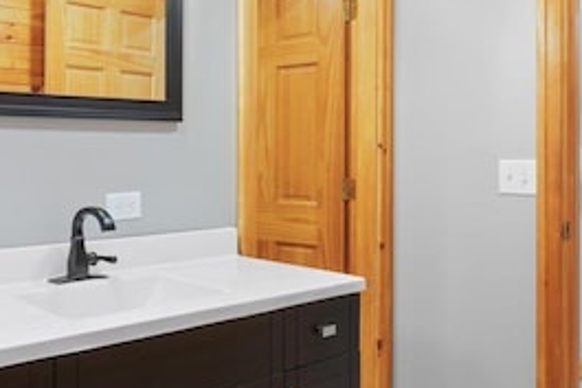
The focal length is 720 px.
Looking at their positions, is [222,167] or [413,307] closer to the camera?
[222,167]

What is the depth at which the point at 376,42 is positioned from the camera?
3.14m

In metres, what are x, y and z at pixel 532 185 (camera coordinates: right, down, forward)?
(0.81, -0.01, 2.78)

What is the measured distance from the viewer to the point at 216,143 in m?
2.36

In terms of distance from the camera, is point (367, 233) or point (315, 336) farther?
point (367, 233)

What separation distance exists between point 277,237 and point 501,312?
999 millimetres

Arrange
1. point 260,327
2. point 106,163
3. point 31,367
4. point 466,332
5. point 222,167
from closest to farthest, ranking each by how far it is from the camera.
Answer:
1. point 31,367
2. point 260,327
3. point 106,163
4. point 222,167
5. point 466,332

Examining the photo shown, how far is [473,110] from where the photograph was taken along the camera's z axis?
2950 millimetres

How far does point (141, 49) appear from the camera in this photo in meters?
2.11

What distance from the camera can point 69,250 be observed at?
6.07ft

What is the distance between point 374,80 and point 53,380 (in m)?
2.19

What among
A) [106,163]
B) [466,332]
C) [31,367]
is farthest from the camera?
[466,332]

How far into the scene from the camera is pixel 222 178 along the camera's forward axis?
7.80ft

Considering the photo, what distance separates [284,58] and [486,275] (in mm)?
1271

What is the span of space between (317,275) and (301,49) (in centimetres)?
149

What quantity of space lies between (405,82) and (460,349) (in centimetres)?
109

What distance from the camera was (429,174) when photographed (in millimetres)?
3077

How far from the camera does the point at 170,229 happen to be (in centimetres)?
221

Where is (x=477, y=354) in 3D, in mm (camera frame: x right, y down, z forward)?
(695, 622, 2921)

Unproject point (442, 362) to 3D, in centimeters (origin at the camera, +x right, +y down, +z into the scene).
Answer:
(59, 68, 302)

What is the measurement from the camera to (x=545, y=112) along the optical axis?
8.96ft

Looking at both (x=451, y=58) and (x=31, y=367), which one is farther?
(x=451, y=58)

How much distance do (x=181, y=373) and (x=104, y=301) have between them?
1.43 ft
